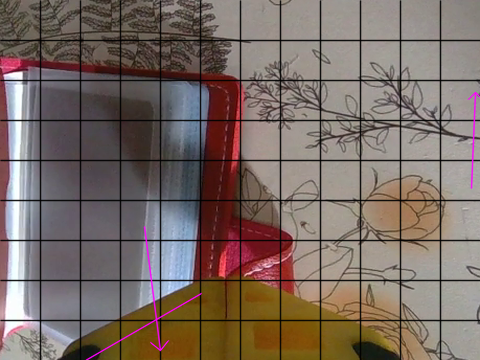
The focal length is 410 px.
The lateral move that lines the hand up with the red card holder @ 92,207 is 42 mm left.
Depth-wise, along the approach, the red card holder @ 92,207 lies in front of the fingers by 40 mm.
